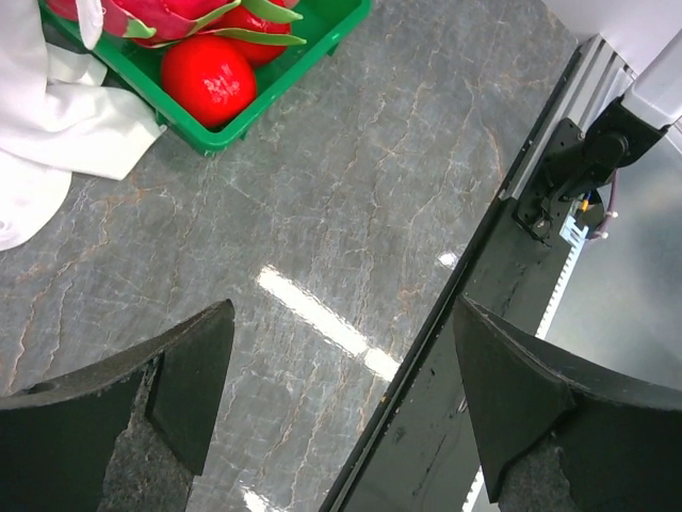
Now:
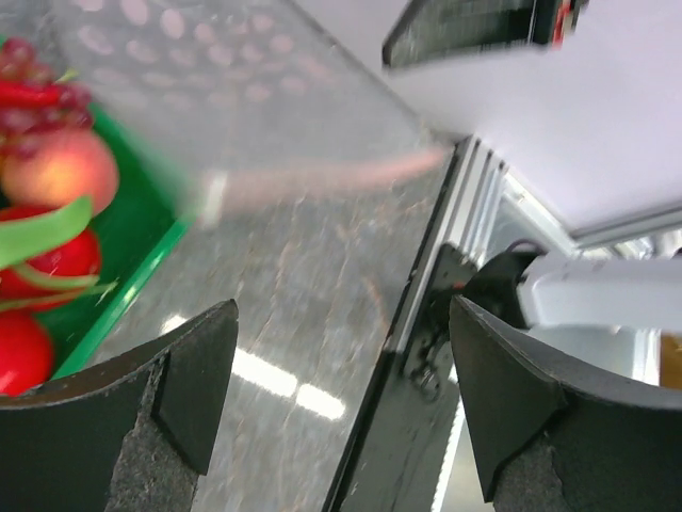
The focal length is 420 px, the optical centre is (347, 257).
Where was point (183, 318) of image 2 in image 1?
[337, 115]
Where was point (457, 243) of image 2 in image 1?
[576, 122]
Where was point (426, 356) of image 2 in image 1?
[540, 205]
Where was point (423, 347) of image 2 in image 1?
[537, 198]
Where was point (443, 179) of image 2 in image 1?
[565, 67]
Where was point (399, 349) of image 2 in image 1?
[513, 197]
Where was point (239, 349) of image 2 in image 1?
[378, 152]
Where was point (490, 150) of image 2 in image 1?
[615, 52]
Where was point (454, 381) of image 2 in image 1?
[563, 239]
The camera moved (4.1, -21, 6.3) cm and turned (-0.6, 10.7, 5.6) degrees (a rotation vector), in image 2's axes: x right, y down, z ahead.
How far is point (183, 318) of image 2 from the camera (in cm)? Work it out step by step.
In image 1: (337, 115)
Lens distortion: small
Without the rotation = (337, 115) rotated by (0.6, -10.7, -5.6) degrees = (243, 112)
Shift in y = 112 - 318 = -206 px
Pixels from centre = 112 - 257 = -145 px
Depth = (focal length * move down - pixels from centre * move ahead) / shift = (420 * (-21) - (-145) * 6.3) / (-206) = (-8820 - (-913.5)) / (-206) = -7906.5 / (-206) = 38.4 cm
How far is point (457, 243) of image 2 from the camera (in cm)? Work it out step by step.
In image 1: (576, 122)
Lens distortion: small
Without the rotation = (576, 122) rotated by (0.6, -10.7, -5.6) degrees = (470, 111)
Shift in y = 111 - 243 = -132 px
Pixels from centre = 111 - 257 = -146 px
Depth = (focal length * move down - pixels from centre * move ahead) / shift = (420 * (-21) - (-146) * 6.3) / (-132) = (-8820 - (-919.8)) / (-132) = -7900.2 / (-132) = 59.9 cm
